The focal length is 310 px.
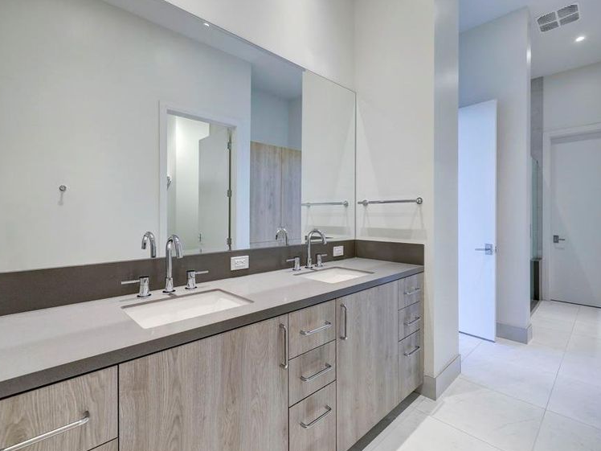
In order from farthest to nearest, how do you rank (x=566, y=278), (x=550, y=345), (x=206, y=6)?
(x=566, y=278) → (x=550, y=345) → (x=206, y=6)

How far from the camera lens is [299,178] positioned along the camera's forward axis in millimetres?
2236

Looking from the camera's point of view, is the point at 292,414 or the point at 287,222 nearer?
the point at 292,414

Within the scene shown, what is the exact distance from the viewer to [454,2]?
89.3 inches

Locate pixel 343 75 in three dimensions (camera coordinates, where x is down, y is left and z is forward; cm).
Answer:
(-114, -33, 241)

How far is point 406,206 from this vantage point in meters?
2.17

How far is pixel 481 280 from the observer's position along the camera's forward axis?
2.85 m

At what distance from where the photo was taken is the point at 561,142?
4172 millimetres

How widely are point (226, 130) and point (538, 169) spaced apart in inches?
176

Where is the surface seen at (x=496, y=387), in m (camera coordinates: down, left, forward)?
(1.13, -1.37, 2.17)

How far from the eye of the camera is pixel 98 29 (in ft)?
4.22

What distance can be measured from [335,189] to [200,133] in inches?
45.8

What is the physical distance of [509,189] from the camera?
2.95m

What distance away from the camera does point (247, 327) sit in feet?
3.49

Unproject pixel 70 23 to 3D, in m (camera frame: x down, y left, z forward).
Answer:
(-0.77, 0.88, 1.22)

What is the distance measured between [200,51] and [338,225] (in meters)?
1.48

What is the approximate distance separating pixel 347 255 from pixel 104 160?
5.59 ft

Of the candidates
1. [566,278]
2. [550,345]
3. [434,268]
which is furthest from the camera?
[566,278]

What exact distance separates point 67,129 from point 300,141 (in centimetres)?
139

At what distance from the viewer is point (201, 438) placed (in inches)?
37.3

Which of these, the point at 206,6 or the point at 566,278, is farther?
the point at 566,278

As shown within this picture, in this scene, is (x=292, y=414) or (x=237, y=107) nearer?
(x=292, y=414)

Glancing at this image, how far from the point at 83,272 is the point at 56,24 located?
94 centimetres
